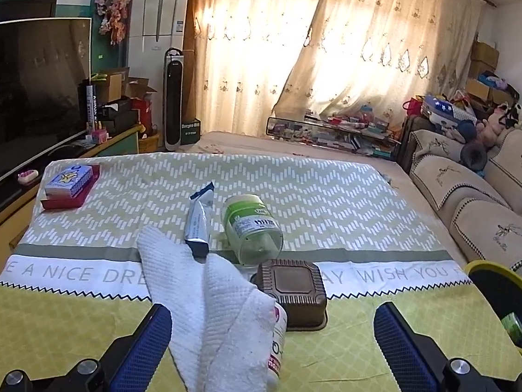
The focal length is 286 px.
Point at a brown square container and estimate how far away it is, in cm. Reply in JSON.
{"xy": [293, 295], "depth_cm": 23.2}
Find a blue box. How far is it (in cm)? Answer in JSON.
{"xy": [70, 186], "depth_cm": 33.1}
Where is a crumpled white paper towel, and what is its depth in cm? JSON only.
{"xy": [220, 345], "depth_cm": 17.0}
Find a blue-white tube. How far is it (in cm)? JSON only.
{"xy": [197, 221], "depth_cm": 30.9}
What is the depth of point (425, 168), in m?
1.824
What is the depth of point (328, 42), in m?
2.232
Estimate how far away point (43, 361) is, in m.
0.160
